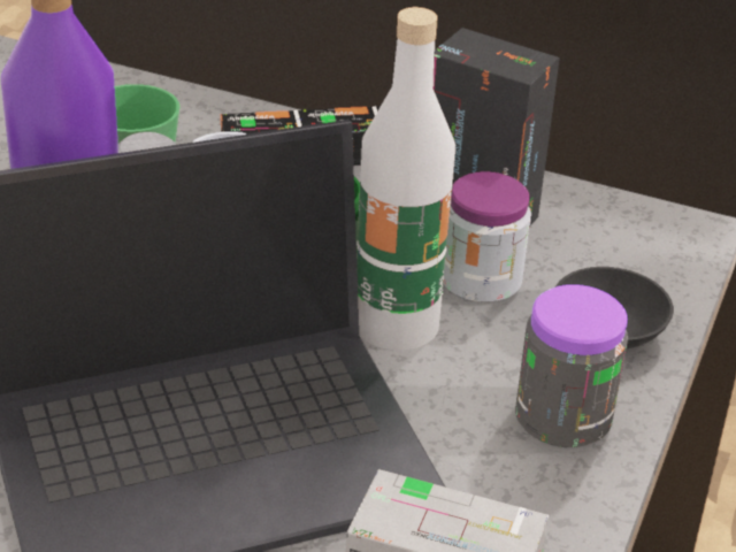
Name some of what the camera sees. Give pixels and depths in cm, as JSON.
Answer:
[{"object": "bottle", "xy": [405, 199], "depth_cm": 124.4}, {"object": "laptop", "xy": [179, 345], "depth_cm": 127.7}, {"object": "jar", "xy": [487, 237], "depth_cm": 134.7}]

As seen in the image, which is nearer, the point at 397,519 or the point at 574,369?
the point at 397,519

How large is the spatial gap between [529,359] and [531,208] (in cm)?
30.1

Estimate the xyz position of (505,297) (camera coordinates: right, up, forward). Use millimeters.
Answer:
(124, -19, 1393)

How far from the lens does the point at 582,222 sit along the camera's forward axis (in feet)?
4.953

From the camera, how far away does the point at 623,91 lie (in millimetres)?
1831

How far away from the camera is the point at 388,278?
1.294 meters

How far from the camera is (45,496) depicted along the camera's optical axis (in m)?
1.161

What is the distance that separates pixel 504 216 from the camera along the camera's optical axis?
1.340m

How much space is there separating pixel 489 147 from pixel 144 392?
1.304 ft

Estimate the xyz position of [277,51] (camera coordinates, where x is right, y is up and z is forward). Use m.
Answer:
(-0.116, 0.290, 1.991)

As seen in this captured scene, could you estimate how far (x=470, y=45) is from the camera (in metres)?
1.417

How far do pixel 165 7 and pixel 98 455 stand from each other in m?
0.960

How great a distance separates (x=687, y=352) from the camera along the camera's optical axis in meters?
1.352

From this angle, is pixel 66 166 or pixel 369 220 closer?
pixel 66 166

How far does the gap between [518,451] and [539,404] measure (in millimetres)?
45

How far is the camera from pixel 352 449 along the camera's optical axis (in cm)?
121.6
